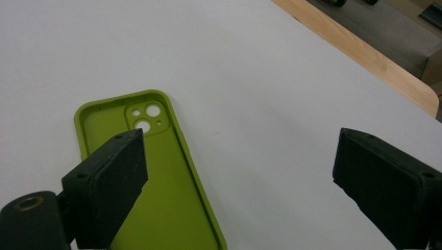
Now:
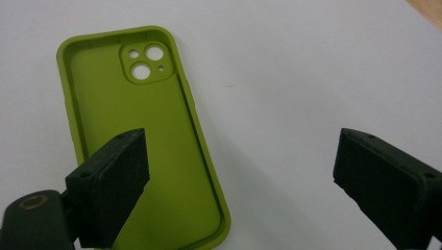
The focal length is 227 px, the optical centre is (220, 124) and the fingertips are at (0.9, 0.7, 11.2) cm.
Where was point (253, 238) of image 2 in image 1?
out of view
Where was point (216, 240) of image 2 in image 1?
out of view
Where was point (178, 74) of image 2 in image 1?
[174, 126]
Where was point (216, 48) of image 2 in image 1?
[203, 103]
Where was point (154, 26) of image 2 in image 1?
[152, 90]
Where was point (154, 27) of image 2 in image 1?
[152, 90]
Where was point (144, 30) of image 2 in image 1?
[144, 94]
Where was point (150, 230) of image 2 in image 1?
out of view
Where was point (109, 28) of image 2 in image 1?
[116, 94]
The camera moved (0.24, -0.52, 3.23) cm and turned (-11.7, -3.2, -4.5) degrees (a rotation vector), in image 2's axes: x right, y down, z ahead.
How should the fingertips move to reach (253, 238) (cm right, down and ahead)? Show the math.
Match in image 1: out of view, so can't triangulate
Depth by eye ≈ 14.7 cm
Right of the camera = (x − centre x) × depth ÷ focal length = (253 − 220) × 14.7 ÷ 227 = 2.1 cm
Down from the camera = (y − centre y) × depth ÷ focal length = (238 − 124) × 14.7 ÷ 227 = 7.4 cm
Offset = (right, down, depth) − fingertips = (2.1, 7.4, 14.7) − (0.9, 0.7, 11.2) = (1.2, 6.7, 3.5) cm
If I closed now, would that point be between the fingertips? no
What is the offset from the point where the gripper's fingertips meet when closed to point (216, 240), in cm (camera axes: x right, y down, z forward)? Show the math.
Match in image 1: out of view, so can't triangulate
Depth by eye ≈ 13.3 cm
Right of the camera = (x − centre x) × depth ÷ focal length = (216 − 220) × 13.3 ÷ 227 = -0.2 cm
Down from the camera = (y − centre y) × depth ÷ focal length = (240 − 124) × 13.3 ÷ 227 = 6.8 cm
Offset = (right, down, depth) − fingertips = (-0.2, 6.8, 13.3) − (0.9, 0.7, 11.2) = (-1.1, 6.1, 2.1) cm
If I closed now, would that point be between the fingertips? no
